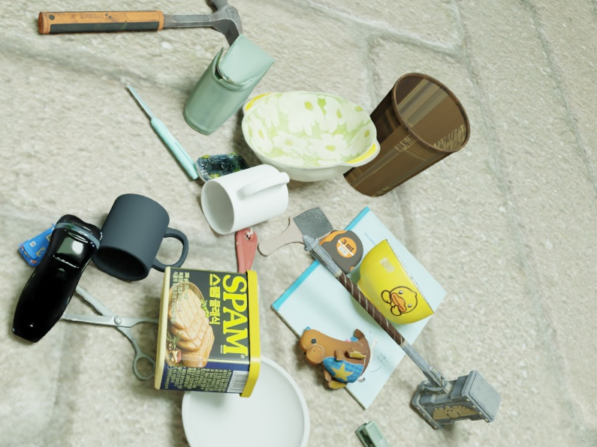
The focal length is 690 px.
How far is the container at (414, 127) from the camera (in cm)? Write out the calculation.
Opposite edges: (344, 178), (463, 107)
Physical span across the line of sight ≈ 20.6 cm
Apparent span = √((463 - 344)² + (178 - 107)²) = 139 px
Distance from the camera = focal length · physical span / apparent span = 690 · 20.6 / 139 = 102.3 cm
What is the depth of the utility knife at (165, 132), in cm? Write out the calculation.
Opposite edges: (127, 84), (198, 178)
Physical span across the line of sight ≈ 16.1 cm
Apparent span = √((198 - 127)² + (178 - 84)²) = 118 px
Distance from the camera = focal length · physical span / apparent span = 690 · 16.1 / 118 = 94.1 cm
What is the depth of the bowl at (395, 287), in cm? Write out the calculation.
Opposite edges: (368, 251), (415, 322)
Physical span across the line of sight ≈ 11.4 cm
Apparent span = √((415 - 368)² + (322 - 251)²) = 85 px
Distance from the camera = focal length · physical span / apparent span = 690 · 11.4 / 85 = 92.5 cm
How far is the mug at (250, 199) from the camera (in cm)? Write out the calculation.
Opposite edges: (202, 210), (289, 180)
Physical span across the line of sight ≈ 12.0 cm
Apparent span = √((289 - 202)² + (210 - 180)²) = 92 px
Distance from the camera = focal length · physical span / apparent span = 690 · 12.0 / 92 = 90.0 cm
